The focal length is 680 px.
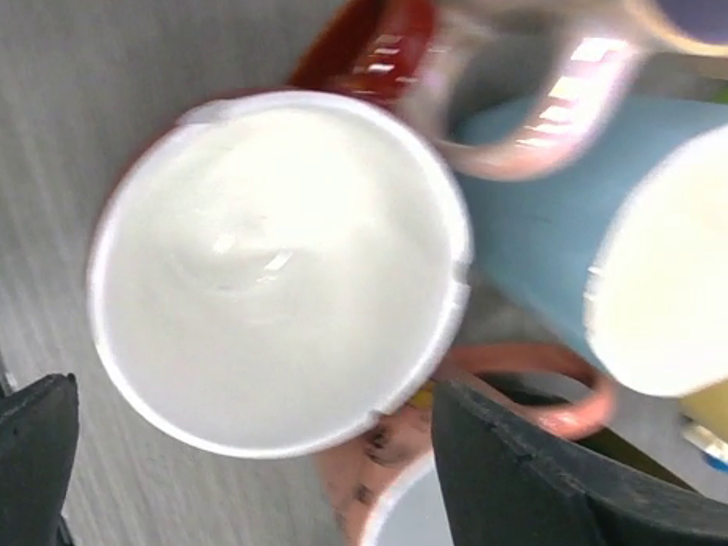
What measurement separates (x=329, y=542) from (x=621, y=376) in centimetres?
19.3

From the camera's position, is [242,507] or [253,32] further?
[242,507]

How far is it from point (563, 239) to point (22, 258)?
181 millimetres

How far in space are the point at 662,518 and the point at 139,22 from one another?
21.0 centimetres

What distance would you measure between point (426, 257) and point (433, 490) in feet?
0.239

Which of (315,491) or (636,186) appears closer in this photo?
(636,186)

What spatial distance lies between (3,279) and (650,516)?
0.735 ft

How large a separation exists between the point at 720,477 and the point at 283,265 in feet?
1.099

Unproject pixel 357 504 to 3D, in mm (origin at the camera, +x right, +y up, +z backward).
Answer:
(-2, -74, -214)

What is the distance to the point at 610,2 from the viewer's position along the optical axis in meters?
0.160

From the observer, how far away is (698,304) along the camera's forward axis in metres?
0.207

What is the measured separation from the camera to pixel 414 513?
215mm

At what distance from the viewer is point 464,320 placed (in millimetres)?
321

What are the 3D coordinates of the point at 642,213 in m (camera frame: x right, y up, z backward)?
(0.070, 0.015, -0.188)

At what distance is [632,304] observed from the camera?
7.84 inches

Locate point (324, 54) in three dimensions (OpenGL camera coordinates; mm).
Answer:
(-13, 67, -214)

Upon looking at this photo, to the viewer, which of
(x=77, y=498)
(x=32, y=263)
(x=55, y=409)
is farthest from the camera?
(x=77, y=498)

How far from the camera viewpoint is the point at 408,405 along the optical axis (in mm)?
225

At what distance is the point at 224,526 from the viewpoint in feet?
1.021

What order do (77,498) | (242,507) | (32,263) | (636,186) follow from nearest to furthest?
1. (636,186)
2. (32,263)
3. (77,498)
4. (242,507)

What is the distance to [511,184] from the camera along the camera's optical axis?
22.0 cm

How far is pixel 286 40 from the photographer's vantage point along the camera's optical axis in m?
0.243

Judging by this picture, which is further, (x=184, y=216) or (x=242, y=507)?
(x=242, y=507)
